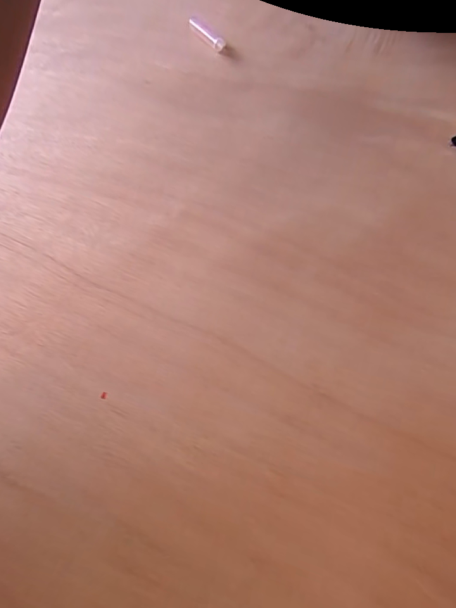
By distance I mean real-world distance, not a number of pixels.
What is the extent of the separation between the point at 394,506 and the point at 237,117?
295 mm

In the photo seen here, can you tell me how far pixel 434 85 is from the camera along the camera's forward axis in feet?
1.156

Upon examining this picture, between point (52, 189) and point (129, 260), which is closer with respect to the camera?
point (129, 260)

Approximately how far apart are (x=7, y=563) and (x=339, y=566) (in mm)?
148

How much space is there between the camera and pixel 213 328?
24.1cm

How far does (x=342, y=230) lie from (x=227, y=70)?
7.82 inches

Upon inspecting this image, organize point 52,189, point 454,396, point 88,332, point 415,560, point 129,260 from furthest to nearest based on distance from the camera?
1. point 52,189
2. point 129,260
3. point 88,332
4. point 454,396
5. point 415,560

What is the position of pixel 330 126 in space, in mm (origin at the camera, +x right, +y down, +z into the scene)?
(80, -139, 322)

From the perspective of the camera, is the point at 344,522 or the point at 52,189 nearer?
the point at 344,522

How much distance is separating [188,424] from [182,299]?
0.247 ft

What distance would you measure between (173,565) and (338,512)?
0.079 metres

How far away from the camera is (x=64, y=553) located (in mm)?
186

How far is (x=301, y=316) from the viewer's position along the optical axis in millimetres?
243

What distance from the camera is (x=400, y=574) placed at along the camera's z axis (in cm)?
17.8

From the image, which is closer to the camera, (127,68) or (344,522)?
(344,522)

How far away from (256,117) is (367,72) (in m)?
0.115

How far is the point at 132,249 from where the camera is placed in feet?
0.888

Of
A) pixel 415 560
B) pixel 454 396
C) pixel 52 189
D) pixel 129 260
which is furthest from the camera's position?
pixel 52 189

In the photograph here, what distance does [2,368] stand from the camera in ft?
0.758

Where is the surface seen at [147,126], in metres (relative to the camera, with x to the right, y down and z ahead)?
(-0.065, -0.142, 0.329)

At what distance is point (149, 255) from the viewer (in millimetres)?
268

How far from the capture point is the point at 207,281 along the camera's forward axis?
257 millimetres

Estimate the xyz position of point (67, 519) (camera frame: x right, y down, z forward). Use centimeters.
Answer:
(-7.6, 10.1, 19.3)
